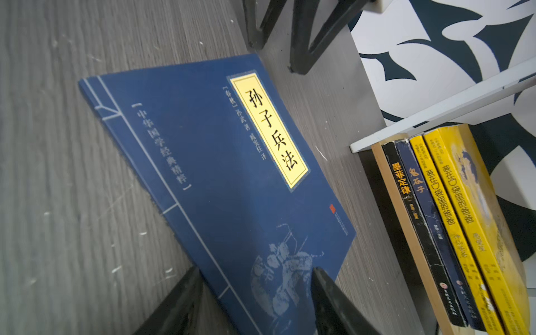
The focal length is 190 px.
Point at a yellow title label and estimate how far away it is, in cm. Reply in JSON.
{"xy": [248, 87], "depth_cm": 15.4}
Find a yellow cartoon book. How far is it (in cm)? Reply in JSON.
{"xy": [473, 277], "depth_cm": 19.6}
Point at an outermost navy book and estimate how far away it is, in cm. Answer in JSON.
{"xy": [203, 130], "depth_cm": 11.9}
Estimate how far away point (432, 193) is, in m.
0.21
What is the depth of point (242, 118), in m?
0.14
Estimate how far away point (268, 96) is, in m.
0.17
